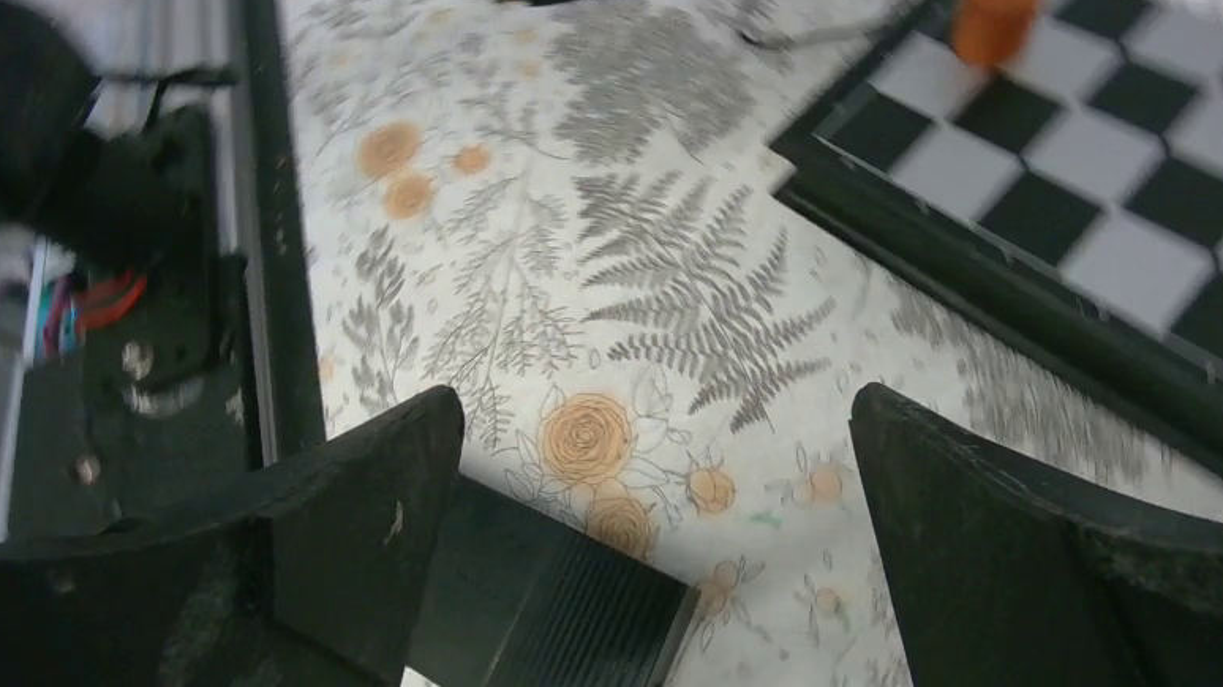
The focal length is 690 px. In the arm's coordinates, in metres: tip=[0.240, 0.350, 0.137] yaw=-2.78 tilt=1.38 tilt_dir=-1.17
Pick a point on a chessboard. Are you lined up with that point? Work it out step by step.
Chessboard: at (1083, 188)
Where the gripper would land, going straight down: (727, 522)
Gap right in the image ≈ 0.144 m
Gap up in the image ≈ 0.106 m
Image right, in the arm's axes = (cos(yaw), sin(yaw)) = (cos(-2.78), sin(-2.78)) = (-0.935, -0.354)
Image up, in the arm's axes = (-sin(yaw), cos(yaw)) = (0.354, -0.935)
Move = gap right · image right + gap up · image up = 0.144 · (-0.935, -0.354) + 0.106 · (0.354, -0.935) = (-0.097, -0.150) m
Goal = tip + move = (0.240, 0.350) + (-0.097, -0.150) = (0.143, 0.200) m
Length of the move = √((-0.097)² + (-0.150)²) = 0.179 m
Lined up (within 0.02 m)? 0.179 ≥ 0.02, so no
